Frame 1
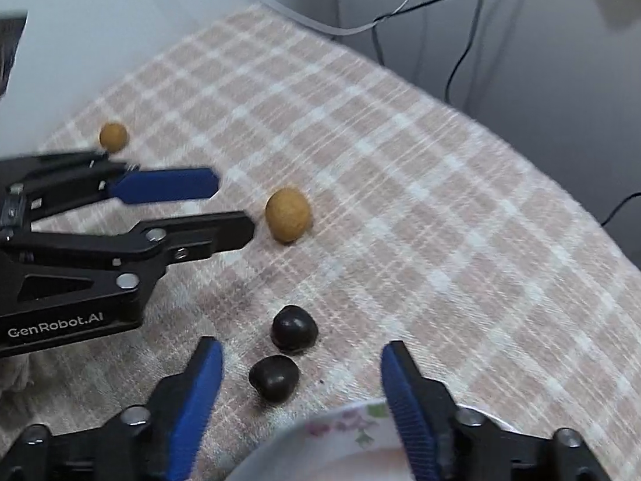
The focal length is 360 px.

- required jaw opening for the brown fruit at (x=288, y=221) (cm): 2.8
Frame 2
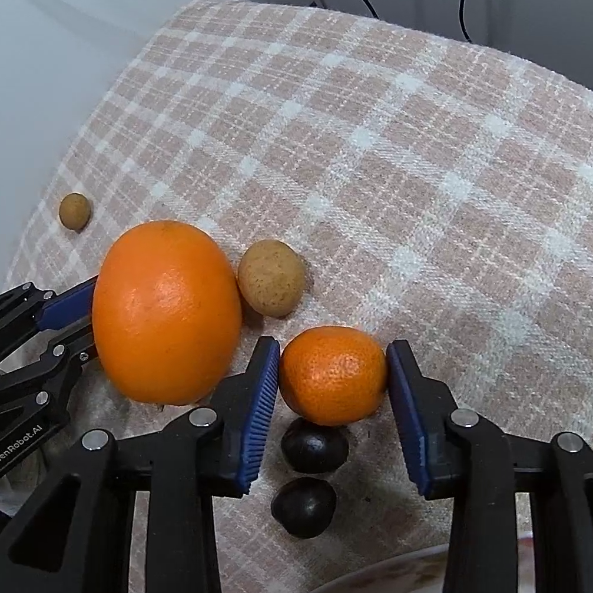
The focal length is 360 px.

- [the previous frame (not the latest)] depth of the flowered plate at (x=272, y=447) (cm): 14.0
